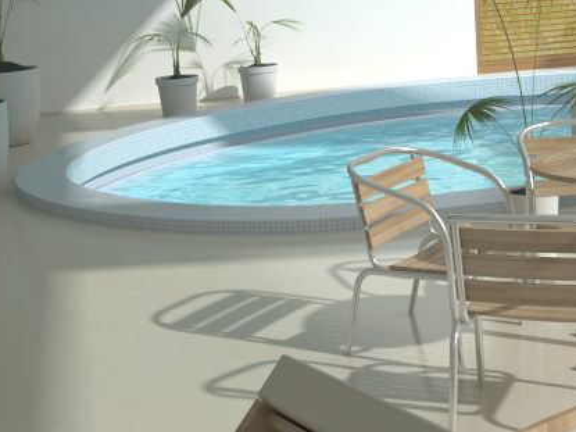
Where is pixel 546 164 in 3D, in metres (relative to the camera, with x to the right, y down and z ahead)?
(0.94, -0.19, 4.44)

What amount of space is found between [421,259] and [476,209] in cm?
221

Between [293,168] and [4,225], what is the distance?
3155 mm

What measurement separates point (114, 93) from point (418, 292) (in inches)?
299

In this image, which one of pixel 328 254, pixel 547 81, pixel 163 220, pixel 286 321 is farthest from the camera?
pixel 547 81

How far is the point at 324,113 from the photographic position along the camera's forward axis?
39.0 ft

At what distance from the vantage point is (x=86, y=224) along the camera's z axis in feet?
24.1

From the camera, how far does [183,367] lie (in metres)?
4.75

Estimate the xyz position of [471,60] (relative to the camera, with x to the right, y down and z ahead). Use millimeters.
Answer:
(1974, -1674, 13130)

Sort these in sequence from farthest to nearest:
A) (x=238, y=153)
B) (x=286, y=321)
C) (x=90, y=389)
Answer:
(x=238, y=153) → (x=286, y=321) → (x=90, y=389)

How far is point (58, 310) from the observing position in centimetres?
562

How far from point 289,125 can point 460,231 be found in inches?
318

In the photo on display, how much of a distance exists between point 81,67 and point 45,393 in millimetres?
8235

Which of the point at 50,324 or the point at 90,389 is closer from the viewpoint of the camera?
the point at 90,389

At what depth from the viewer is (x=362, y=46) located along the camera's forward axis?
1289 cm

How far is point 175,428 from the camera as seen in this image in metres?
4.17

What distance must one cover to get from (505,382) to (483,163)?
5.52 m

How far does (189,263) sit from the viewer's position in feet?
20.6

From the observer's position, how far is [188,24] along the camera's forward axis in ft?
41.1

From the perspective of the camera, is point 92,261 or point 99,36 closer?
point 92,261

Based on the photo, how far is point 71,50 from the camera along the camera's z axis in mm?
12387

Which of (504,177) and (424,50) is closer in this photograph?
(504,177)

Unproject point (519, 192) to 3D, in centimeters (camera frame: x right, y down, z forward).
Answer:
(110, -11, 584)
